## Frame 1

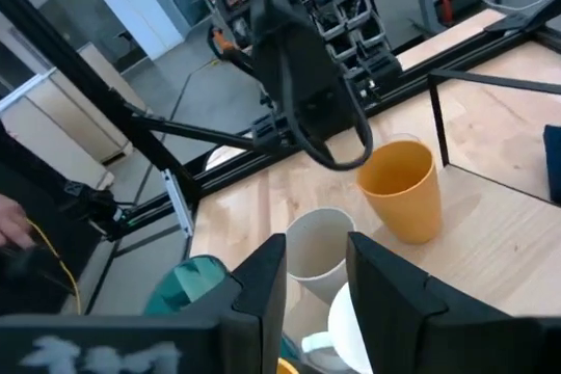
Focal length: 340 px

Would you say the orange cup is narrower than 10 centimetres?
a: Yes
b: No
a
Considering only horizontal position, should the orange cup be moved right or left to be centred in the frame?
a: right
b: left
b
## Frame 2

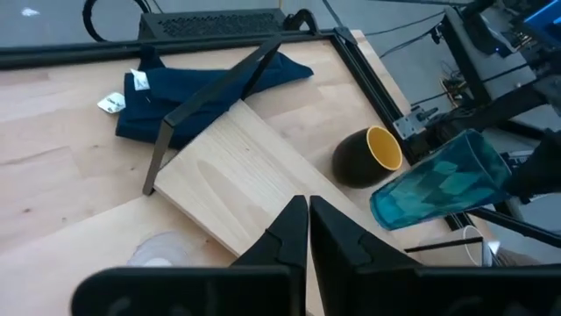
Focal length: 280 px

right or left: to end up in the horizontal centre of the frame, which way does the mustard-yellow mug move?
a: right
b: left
b
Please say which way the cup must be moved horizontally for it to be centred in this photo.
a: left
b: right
a
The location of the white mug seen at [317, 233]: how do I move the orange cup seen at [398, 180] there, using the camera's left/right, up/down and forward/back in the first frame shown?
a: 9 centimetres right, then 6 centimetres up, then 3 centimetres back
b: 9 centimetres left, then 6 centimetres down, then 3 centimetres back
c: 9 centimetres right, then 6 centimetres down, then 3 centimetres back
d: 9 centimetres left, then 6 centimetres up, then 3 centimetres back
b
